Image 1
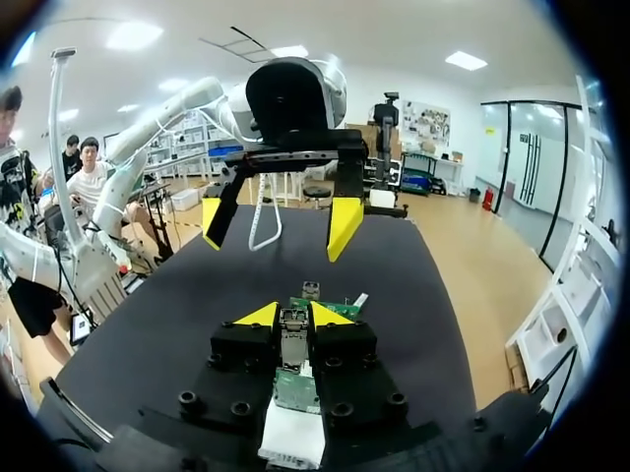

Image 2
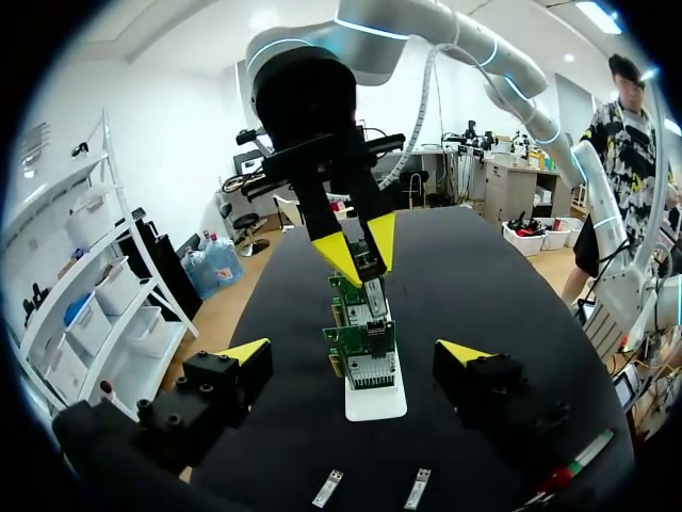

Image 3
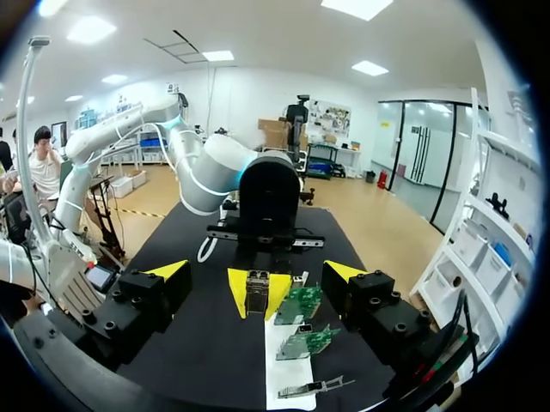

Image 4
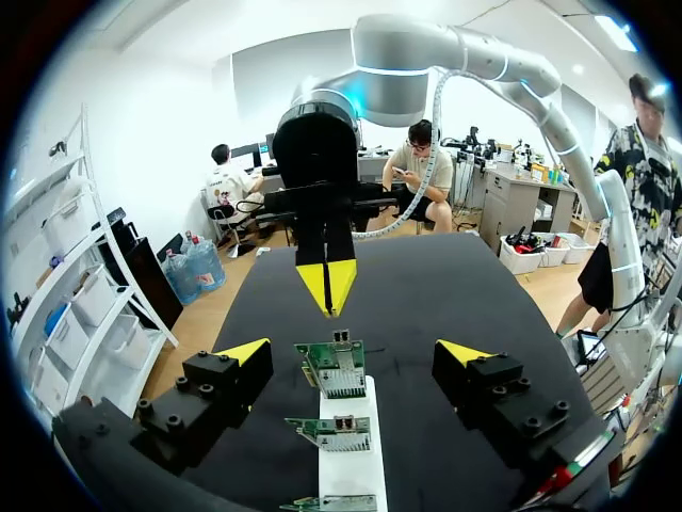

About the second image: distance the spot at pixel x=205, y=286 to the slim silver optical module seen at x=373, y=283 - 2.06 m
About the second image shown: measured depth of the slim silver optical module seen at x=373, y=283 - 0.16 m
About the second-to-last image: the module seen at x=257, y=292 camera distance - 0.10 m
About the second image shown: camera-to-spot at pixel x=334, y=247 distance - 0.14 m
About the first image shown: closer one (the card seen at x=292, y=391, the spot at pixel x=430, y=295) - the card seen at x=292, y=391
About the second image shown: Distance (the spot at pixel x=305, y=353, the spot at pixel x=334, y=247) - 0.27 m
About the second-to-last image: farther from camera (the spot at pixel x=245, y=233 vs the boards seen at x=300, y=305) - the boards seen at x=300, y=305
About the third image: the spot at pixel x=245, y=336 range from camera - 0.27 m
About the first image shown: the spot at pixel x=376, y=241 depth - 0.55 m
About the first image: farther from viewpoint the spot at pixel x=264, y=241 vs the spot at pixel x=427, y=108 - the spot at pixel x=427, y=108
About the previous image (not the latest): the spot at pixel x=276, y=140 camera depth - 3.59 m
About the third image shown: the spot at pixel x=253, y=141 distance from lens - 4.13 m
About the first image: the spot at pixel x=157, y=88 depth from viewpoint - 3.22 m
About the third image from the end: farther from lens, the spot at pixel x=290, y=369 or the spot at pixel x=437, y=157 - the spot at pixel x=437, y=157
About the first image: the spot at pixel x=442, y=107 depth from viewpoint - 3.04 m
